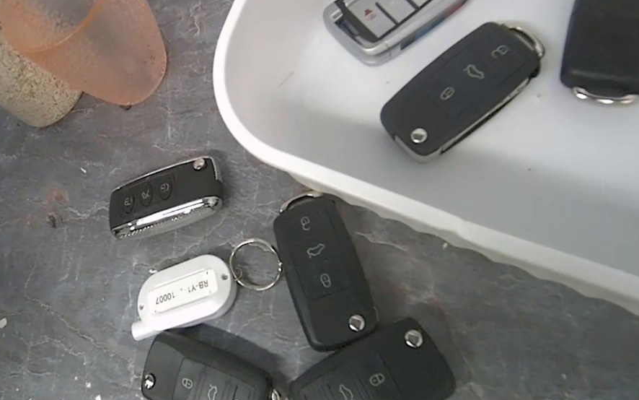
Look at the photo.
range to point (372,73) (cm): 26.1
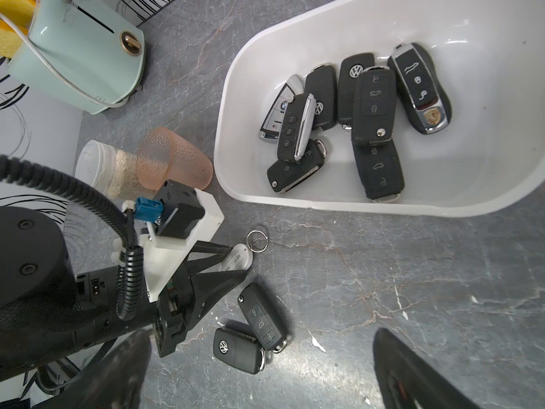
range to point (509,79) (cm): 18.0
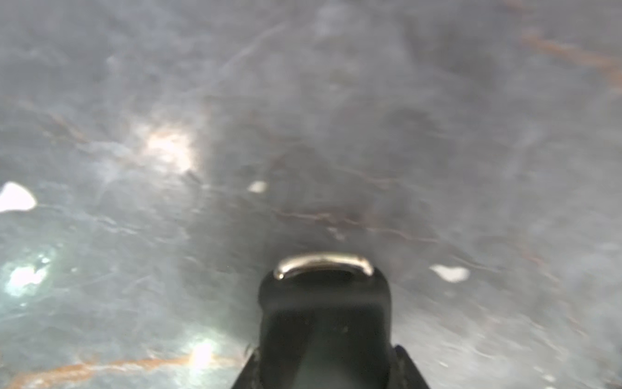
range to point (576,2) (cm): 6.4
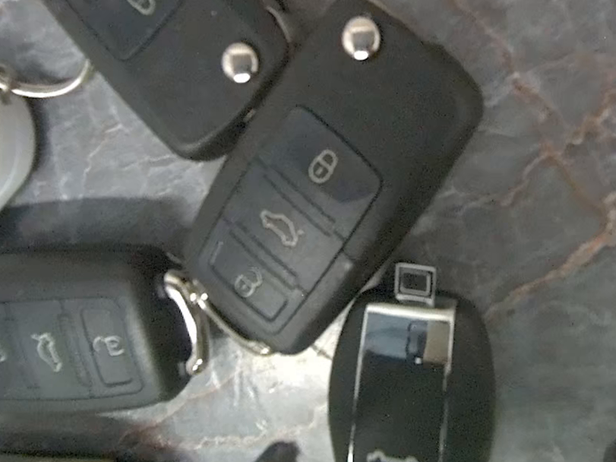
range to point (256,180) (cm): 9.7
